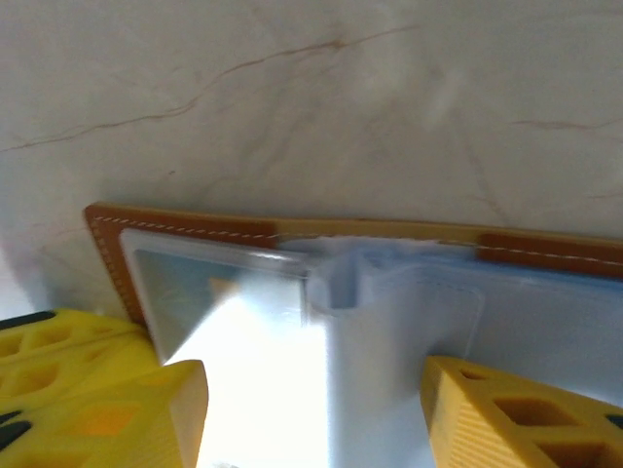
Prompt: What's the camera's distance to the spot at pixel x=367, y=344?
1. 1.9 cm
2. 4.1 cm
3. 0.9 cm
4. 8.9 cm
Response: 4.

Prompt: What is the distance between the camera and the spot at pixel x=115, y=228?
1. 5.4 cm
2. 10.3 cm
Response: 2.

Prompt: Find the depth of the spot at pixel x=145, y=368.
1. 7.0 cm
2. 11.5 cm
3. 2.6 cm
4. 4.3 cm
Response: 2.

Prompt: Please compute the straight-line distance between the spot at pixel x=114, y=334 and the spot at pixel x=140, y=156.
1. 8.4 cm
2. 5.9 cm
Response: 2.

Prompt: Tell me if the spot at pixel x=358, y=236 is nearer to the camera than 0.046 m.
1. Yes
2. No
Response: 2.

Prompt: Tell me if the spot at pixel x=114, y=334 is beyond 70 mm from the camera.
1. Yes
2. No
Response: 1.

